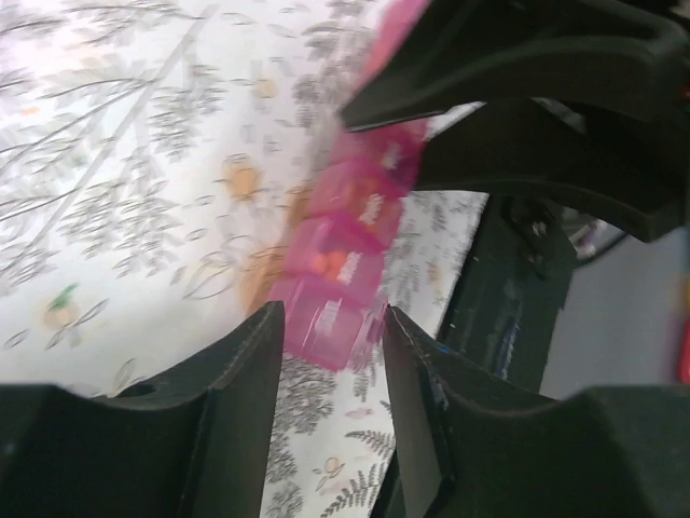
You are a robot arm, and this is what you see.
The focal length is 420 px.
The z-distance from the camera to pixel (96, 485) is 3.9 cm.
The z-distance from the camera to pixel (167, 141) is 17.3 cm.
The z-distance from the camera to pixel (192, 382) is 7.9 cm.
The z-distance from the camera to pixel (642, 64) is 9.9 cm.
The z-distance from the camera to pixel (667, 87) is 10.4 cm.
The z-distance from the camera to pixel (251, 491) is 9.2 cm.
